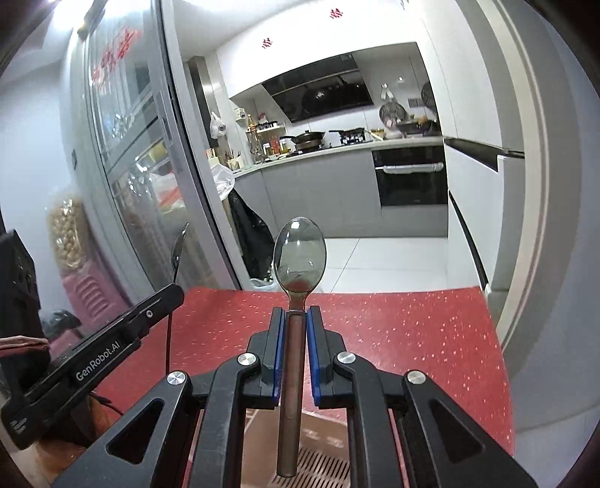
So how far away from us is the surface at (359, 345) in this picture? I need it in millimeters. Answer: 334 mm
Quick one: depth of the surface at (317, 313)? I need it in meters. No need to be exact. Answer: 0.11 m
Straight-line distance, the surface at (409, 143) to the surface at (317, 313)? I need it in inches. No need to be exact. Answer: 66 in
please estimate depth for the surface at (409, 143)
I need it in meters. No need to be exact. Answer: 1.34 m
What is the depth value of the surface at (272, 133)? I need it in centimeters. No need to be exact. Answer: 219 cm
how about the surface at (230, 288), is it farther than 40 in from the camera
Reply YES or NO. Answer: NO
